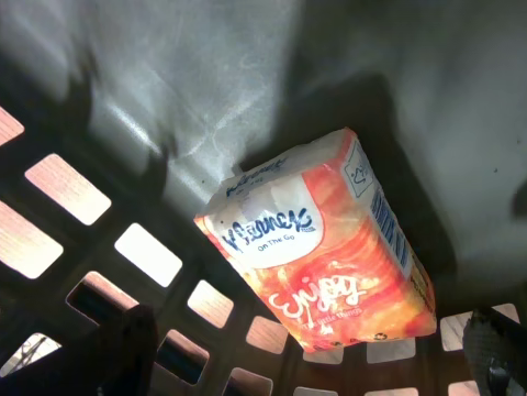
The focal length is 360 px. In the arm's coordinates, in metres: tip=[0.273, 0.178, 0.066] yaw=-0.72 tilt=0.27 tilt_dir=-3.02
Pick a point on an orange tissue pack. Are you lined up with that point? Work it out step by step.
Orange tissue pack: at (298, 221)
Spot straight below the gripper: (316, 270)
Gap right in the image ≈ -0.006 m
Gap up in the image ≈ 0.017 m
Image right, in the arm's axes = (cos(yaw), sin(yaw)) = (cos(-0.72), sin(-0.72)) = (0.752, -0.659)
Image up, in the arm's axes = (-sin(yaw), cos(yaw)) = (0.659, 0.752)
Move = gap right × image right + gap up × image up = -0.006 × (0.752, -0.659) + 0.017 × (0.659, 0.752) = (0.007, 0.017) m
New position = tip + move = (0.273, 0.178) + (0.007, 0.017) = (0.280, 0.195) m
Length of the move = √(0.007² + 0.017²) = 0.018 m
Lined up (within 0.02 m)? 0.018 < 0.02, so yes
